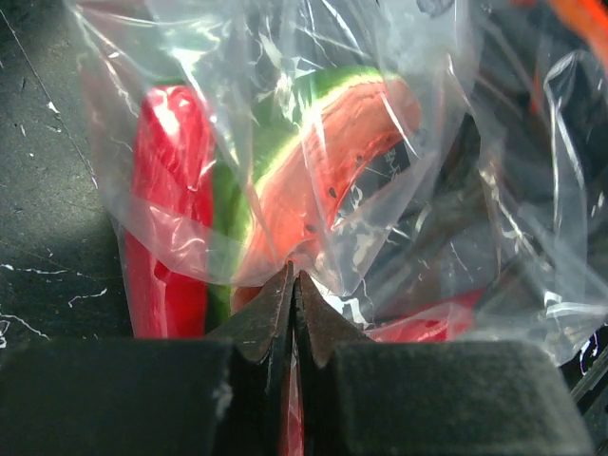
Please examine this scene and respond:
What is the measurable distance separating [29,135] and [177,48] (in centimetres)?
6.3

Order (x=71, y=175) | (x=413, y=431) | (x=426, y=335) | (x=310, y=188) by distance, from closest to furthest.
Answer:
(x=413, y=431), (x=71, y=175), (x=310, y=188), (x=426, y=335)

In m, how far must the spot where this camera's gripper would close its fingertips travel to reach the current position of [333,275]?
0.037

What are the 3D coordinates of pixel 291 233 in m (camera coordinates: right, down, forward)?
(-0.003, 0.001, 0.163)

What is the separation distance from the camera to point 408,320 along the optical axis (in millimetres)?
197

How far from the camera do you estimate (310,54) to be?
0.176 meters

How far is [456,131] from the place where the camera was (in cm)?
21.1

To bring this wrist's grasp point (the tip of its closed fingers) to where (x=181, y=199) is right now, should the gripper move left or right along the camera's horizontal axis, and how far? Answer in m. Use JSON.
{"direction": "left", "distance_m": 0.043}

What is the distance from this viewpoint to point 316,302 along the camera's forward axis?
0.106 meters

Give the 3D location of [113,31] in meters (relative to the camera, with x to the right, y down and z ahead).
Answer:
(-0.069, -0.075, 0.138)

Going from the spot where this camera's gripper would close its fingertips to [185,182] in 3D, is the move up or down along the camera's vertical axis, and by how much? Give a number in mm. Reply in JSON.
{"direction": "up", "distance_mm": 37}

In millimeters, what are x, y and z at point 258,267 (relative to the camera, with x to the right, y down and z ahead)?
(-16, 15, 153)

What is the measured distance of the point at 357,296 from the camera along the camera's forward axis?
18.7 cm

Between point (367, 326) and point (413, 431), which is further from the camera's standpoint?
point (367, 326)

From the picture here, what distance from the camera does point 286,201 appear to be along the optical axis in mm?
162

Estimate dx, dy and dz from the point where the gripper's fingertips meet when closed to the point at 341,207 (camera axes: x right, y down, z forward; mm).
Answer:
(24, -30, 33)

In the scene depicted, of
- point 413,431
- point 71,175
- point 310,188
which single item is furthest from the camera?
point 310,188

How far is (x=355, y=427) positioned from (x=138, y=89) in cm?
14.8

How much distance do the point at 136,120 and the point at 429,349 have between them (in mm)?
142

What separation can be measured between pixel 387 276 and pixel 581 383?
0.684 feet

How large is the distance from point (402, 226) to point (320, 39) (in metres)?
0.103

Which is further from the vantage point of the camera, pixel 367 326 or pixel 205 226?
pixel 367 326

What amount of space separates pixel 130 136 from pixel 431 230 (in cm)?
15.6

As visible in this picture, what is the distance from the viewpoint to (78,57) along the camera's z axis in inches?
5.24

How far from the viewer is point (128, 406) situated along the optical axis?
3.0 cm

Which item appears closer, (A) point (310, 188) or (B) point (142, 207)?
(B) point (142, 207)

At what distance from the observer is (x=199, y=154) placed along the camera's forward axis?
0.483 feet
